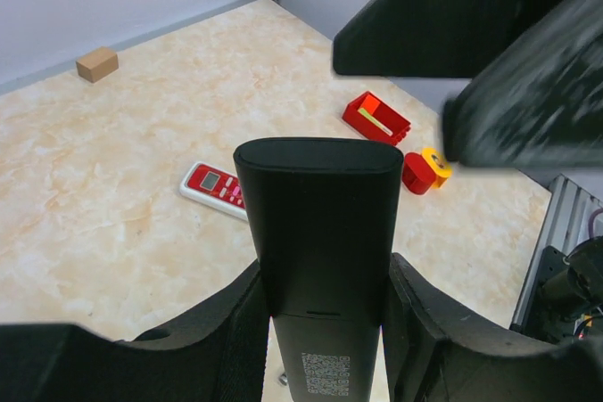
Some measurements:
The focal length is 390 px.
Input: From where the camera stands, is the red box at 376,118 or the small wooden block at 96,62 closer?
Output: The small wooden block.
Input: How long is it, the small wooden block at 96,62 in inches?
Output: About 2.2 inches.
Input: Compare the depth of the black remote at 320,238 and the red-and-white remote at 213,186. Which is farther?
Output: The red-and-white remote.
